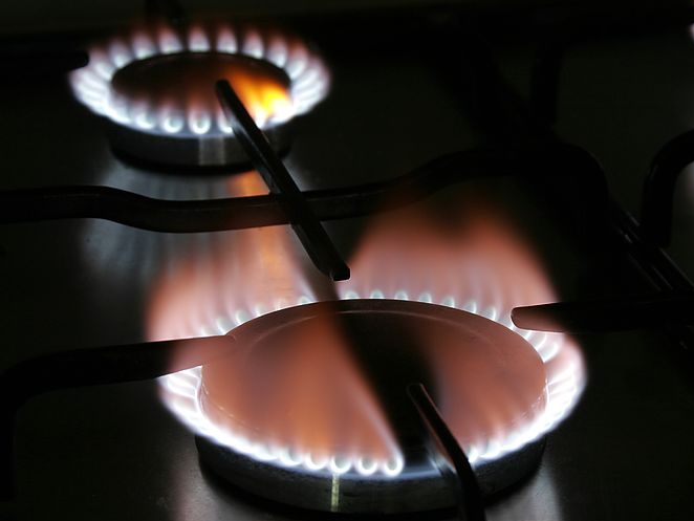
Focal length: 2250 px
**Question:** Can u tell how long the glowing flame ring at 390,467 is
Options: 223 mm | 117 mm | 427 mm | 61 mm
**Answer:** 117 mm

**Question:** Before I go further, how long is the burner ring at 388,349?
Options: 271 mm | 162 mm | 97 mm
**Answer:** 97 mm

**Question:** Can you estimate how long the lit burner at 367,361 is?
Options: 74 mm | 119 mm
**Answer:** 119 mm

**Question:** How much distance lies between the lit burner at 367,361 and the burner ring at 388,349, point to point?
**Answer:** 9 mm.

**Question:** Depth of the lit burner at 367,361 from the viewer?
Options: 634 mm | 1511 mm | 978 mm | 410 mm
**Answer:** 634 mm

